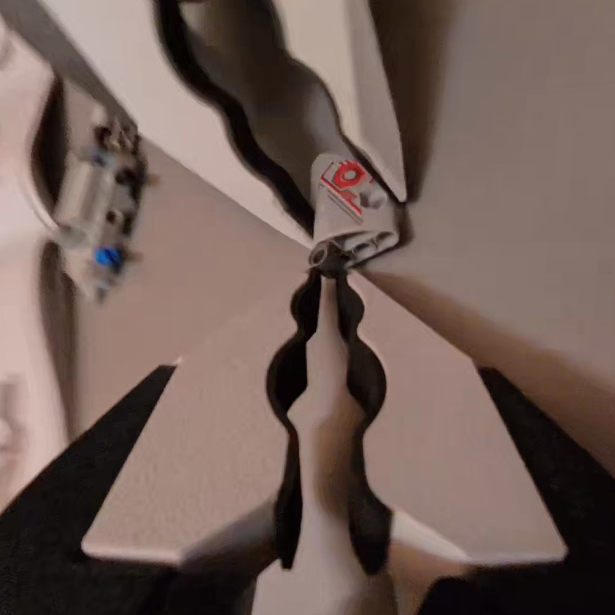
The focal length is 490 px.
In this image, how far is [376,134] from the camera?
5.32 inches

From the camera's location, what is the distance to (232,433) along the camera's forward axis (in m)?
0.082

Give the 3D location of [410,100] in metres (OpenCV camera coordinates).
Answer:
(0.034, -0.066, 0.162)

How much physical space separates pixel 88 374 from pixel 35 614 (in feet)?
0.496

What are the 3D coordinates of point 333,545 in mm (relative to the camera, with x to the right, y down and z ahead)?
(8, 69, 139)

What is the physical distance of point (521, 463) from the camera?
75mm

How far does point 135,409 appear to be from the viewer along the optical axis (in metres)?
0.087

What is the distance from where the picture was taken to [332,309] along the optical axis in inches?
4.93

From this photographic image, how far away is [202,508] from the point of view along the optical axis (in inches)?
2.73

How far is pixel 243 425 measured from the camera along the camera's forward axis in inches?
3.28

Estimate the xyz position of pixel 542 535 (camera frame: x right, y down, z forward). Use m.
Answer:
(0.032, 0.031, 0.064)

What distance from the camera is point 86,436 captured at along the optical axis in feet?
0.267

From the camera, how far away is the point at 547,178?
0.449 feet
